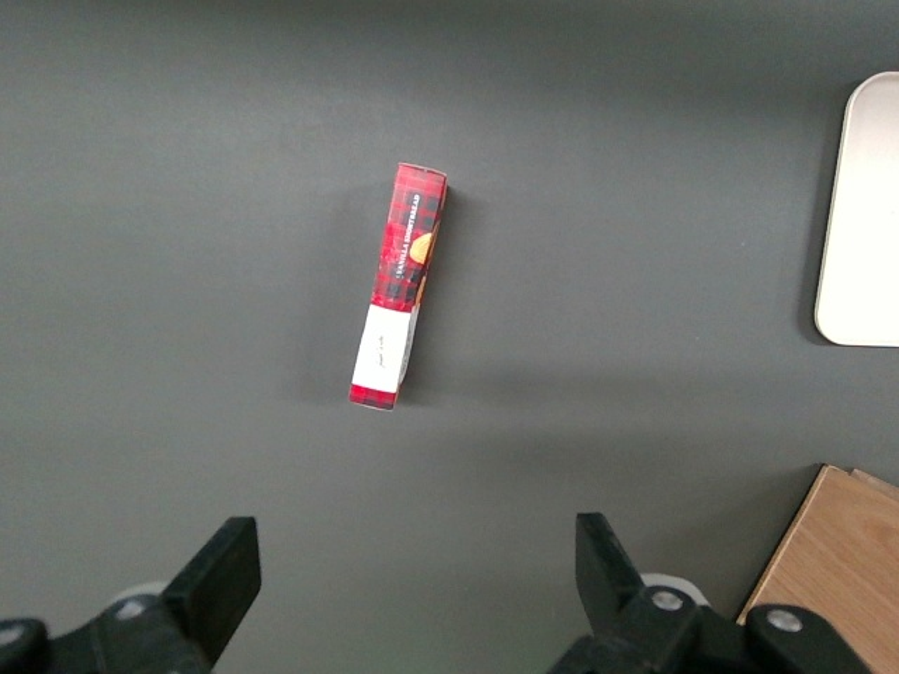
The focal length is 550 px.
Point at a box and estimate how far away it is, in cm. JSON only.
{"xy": [401, 288], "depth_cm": 48.8}
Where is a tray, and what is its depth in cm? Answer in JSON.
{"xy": [857, 211], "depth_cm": 53.3}
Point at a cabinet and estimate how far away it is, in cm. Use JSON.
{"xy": [836, 576], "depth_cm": 52.0}
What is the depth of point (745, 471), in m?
0.581
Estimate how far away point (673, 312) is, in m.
0.550
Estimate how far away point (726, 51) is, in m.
0.507
